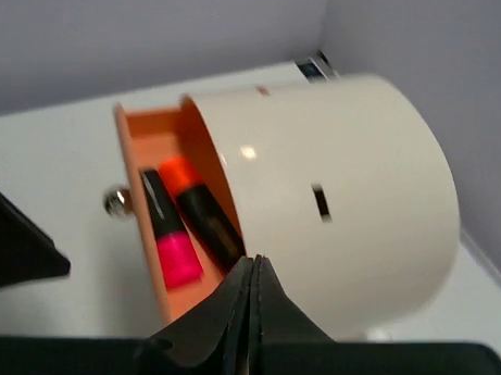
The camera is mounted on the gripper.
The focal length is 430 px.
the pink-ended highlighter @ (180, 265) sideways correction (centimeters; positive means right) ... -5.7
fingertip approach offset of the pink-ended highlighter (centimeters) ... 7.9
